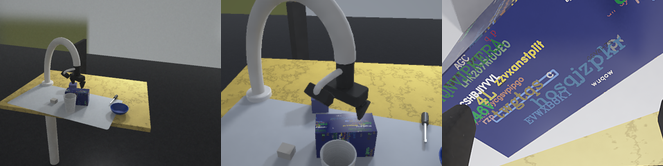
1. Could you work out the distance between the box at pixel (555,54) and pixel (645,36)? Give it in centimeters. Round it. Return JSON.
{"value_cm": 5}
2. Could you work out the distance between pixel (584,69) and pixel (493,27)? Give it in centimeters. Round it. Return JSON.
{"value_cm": 5}
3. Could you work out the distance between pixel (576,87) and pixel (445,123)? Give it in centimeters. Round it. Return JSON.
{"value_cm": 7}
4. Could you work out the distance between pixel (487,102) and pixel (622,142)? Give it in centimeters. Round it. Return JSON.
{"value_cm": 21}
